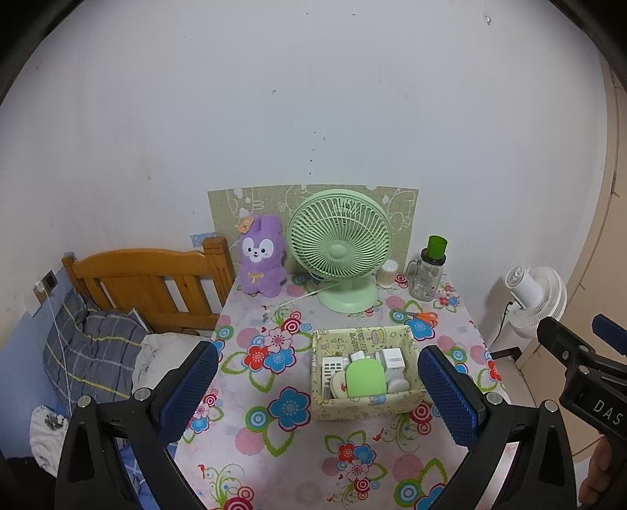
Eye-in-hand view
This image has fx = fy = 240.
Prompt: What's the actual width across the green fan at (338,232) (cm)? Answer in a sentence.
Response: Edge to edge, the green fan at (338,232) spans 21.5 centimeters.

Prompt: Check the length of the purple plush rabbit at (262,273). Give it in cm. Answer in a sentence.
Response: Measured along its longest side, the purple plush rabbit at (262,273) is about 22.0 centimeters.

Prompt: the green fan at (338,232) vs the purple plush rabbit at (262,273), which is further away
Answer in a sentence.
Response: Of the green fan at (338,232) and the purple plush rabbit at (262,273), the one with the larger depth is the purple plush rabbit.

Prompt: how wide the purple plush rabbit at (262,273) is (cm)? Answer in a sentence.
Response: The purple plush rabbit at (262,273) has a width of 11.5 centimeters.

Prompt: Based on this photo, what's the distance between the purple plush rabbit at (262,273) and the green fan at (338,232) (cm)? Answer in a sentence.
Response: The segment joining the purple plush rabbit at (262,273) and the green fan at (338,232) has a length of 28.4 centimeters.

